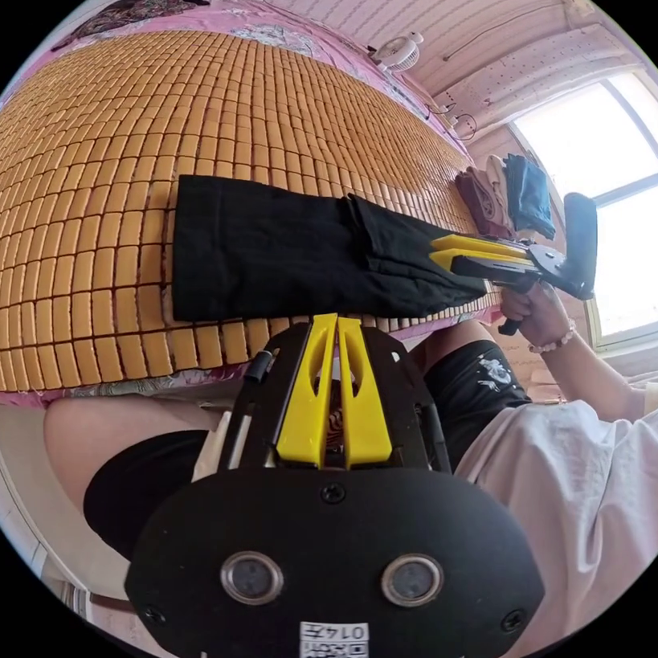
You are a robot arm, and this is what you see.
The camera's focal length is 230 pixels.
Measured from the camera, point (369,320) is 30.3 cm away.
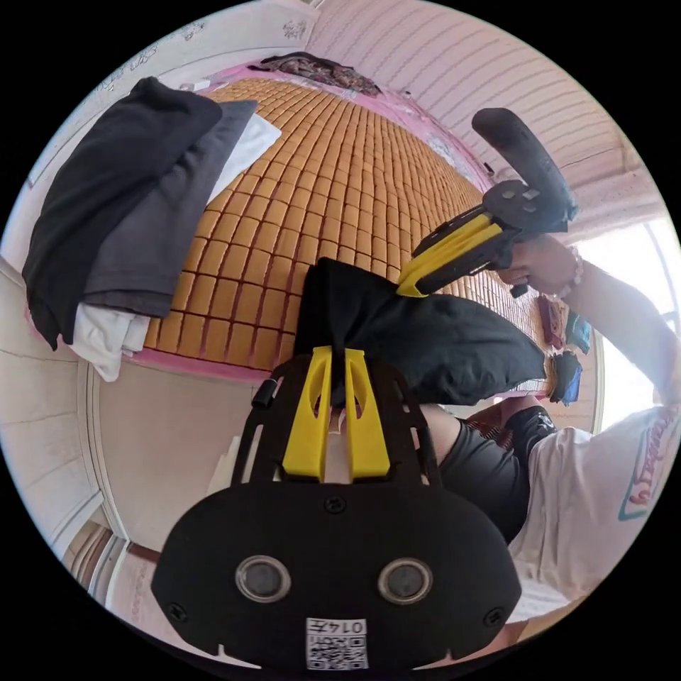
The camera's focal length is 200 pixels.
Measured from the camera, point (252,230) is 19.2 cm away.
